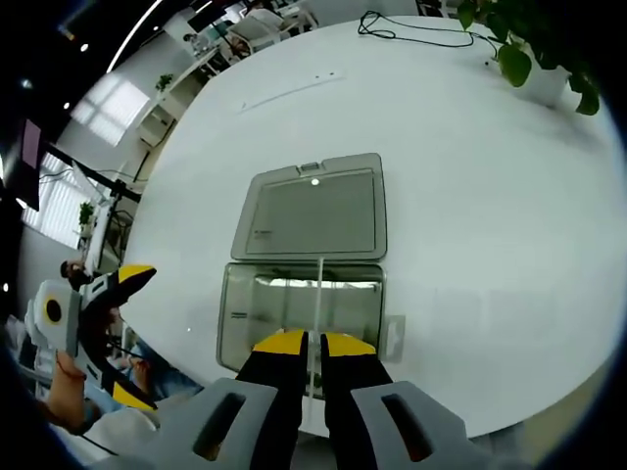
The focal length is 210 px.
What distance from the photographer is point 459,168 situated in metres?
0.186

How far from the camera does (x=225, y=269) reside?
0.680 ft

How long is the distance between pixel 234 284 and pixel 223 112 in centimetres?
51.2

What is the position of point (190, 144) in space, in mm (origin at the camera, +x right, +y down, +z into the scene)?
(-363, -281, 484)

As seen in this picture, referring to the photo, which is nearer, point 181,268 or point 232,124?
point 181,268

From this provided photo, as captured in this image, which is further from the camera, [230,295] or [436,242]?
[230,295]

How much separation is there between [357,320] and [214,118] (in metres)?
0.617

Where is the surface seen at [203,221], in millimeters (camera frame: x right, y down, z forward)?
(-194, -32, 325)

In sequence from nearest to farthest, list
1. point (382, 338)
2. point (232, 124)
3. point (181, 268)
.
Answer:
point (382, 338), point (181, 268), point (232, 124)

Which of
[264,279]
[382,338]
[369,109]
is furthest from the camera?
[369,109]

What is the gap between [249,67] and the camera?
1.889ft

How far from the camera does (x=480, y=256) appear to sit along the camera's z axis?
6.07 inches

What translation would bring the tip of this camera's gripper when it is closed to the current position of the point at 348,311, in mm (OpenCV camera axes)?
(29, 8, 65)

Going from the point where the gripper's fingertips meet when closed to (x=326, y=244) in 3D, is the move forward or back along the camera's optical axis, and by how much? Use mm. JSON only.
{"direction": "forward", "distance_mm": 69}

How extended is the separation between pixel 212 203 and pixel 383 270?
308 millimetres

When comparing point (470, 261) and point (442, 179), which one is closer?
point (470, 261)

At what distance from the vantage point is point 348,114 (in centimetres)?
27.5

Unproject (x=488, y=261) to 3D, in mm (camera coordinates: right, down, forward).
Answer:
(170, 22, 149)

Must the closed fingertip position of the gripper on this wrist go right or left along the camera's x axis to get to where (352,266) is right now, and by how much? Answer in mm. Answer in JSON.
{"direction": "right", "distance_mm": 27}

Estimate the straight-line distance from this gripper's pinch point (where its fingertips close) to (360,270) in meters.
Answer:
0.065

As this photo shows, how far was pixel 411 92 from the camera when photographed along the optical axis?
244mm

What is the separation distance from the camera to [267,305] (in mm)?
226

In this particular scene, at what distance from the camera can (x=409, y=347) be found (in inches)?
6.23

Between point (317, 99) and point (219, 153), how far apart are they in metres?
0.228

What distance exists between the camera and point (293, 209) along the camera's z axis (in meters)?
0.226

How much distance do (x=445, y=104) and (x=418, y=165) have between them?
142 mm

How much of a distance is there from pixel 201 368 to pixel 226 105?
0.648 metres
